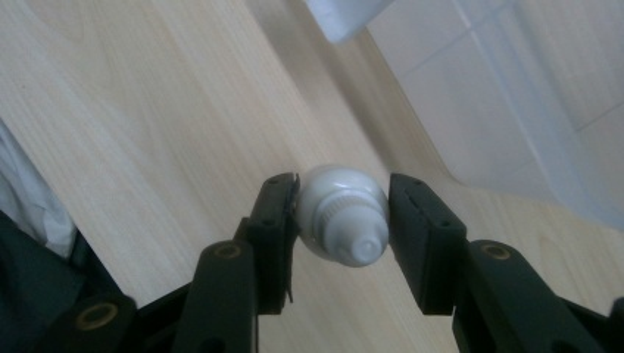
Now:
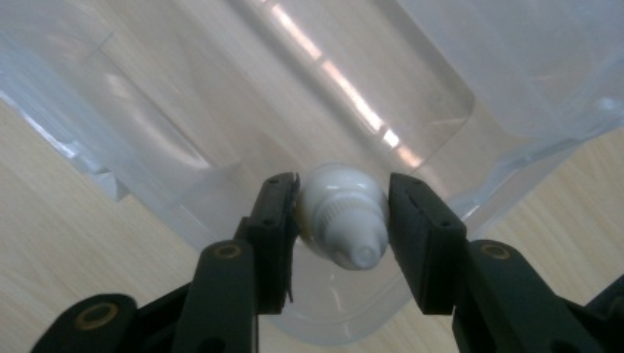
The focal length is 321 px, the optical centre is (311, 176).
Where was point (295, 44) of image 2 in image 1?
out of view
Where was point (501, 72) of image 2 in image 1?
out of view
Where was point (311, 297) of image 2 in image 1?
hidden
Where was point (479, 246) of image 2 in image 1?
on the gripper
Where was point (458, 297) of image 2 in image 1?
on the gripper
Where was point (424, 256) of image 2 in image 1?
on the gripper
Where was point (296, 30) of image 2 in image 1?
out of view
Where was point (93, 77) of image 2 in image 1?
out of view
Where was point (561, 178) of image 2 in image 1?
out of view
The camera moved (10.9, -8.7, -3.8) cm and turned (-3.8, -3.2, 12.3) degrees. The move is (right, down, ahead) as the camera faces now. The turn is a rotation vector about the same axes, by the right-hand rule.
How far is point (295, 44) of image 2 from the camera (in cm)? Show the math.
In image 1: out of view, so can't triangulate
Depth ≈ 22.1 cm
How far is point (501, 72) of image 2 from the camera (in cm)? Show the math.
In image 1: out of view, so can't triangulate
Depth ≈ 22.8 cm
